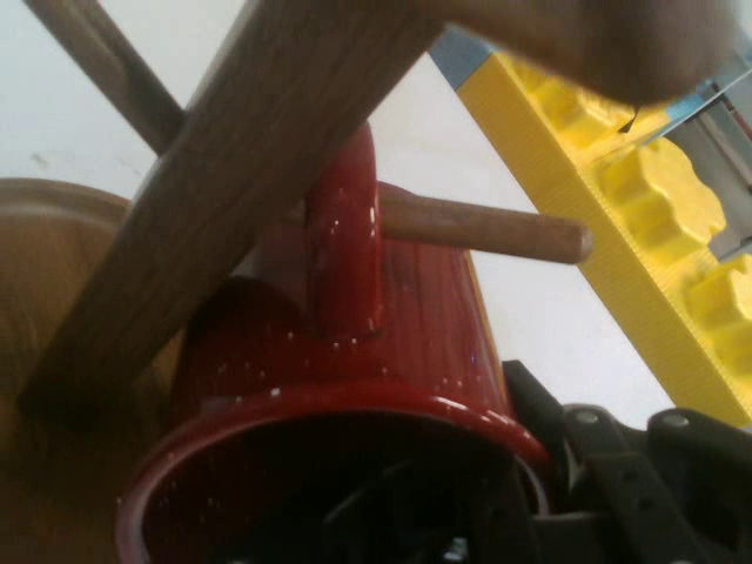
Need the peg's length. Give it in millimetres.
=> close to 42 millimeters
